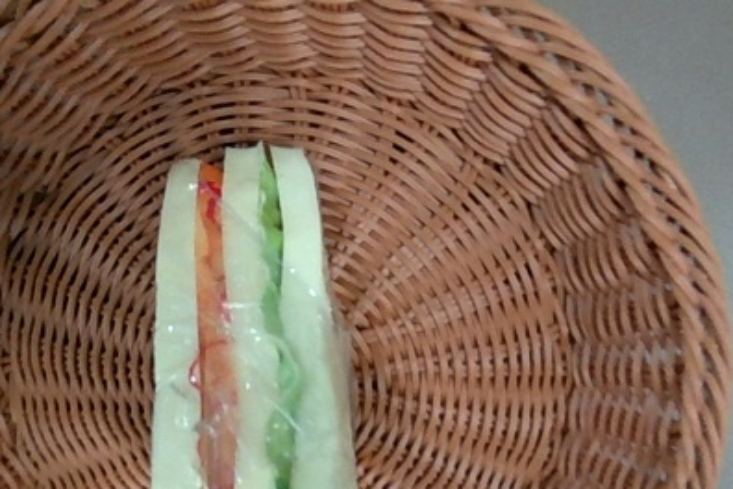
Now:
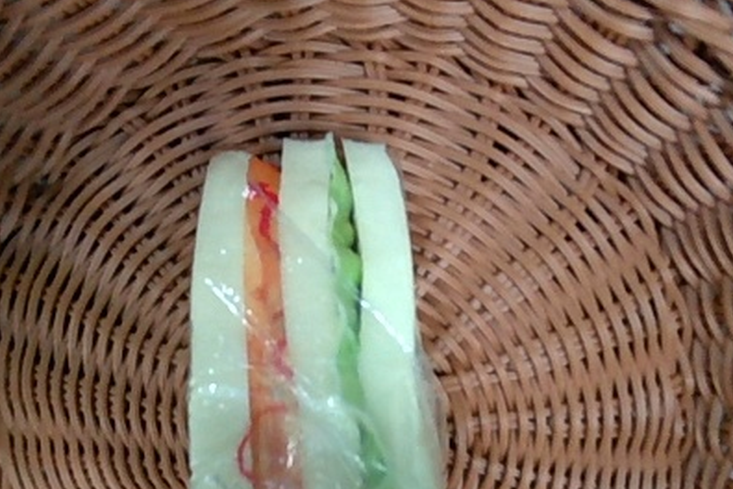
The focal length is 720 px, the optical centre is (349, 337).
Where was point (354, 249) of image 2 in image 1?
[279, 227]
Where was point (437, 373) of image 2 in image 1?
[358, 327]
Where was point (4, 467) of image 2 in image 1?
[18, 425]
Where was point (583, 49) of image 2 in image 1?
[448, 70]
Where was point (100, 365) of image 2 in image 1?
[93, 336]
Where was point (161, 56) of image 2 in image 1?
[132, 89]
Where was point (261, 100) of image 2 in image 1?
[211, 119]
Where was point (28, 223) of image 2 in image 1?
[33, 224]
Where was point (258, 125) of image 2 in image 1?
[209, 138]
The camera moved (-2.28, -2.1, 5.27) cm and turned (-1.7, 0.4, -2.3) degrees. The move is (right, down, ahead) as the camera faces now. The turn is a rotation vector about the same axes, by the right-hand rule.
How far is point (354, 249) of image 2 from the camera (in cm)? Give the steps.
In image 1: (279, 227)
Lens distortion: small
With the camera's turn undone = (279, 227) rotated by (1.7, -0.4, 2.3) degrees = (278, 202)
Parallax in x = 278 - 354 = -76 px
Pixels from centre = 278 - 349 = -71 px
Depth = (focal length * move right - pixels from centre * move ahead) / parallax = (720 * (-2.28) - (-71) * 5.27) / (-76) = (-1641.6 - (-374.17)) / (-76) = -1267.43 / (-76) = 16.7 cm
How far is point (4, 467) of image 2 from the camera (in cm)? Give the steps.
In image 1: (18, 425)
Lens distortion: small
With the camera's turn undone = (18, 425) rotated by (1.7, -0.4, 2.3) degrees = (10, 390)
Parallax in y = 390 - 467 = -77 px
Pixels from centre = 390 - 337 = 53 px
Depth = (focal length * move down - pixels from centre * move ahead) / parallax = (720 * (-2.1) - 53 * 5.27) / (-77) = (-1512 - 279.31) / (-77) = -1791.31 / (-77) = 23.3 cm
